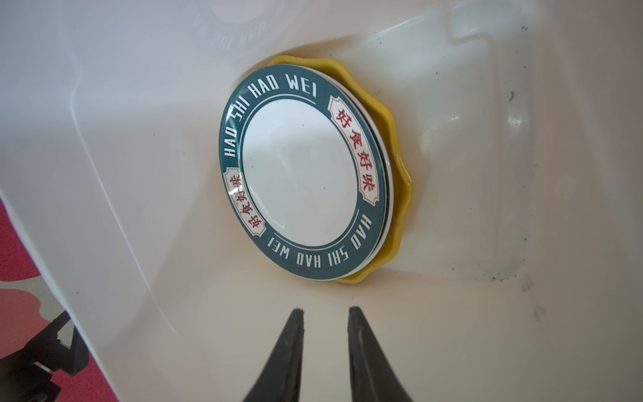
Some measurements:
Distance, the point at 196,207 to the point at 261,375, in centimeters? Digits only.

22.1

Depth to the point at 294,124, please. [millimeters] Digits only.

184

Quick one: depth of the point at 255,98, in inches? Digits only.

7.3

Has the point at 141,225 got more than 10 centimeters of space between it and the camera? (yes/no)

Yes.

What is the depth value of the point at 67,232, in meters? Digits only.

0.174

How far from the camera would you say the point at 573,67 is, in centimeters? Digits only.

12.0

